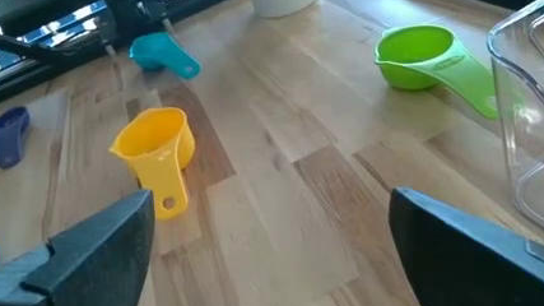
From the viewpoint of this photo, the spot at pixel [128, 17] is 67.7 cm away.
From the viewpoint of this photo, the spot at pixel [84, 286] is 6.6 cm away.
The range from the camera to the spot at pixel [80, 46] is 68.6 cm.
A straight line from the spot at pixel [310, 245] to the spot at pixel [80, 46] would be 59.3 cm long.
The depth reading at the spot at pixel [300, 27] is 54.3 cm.
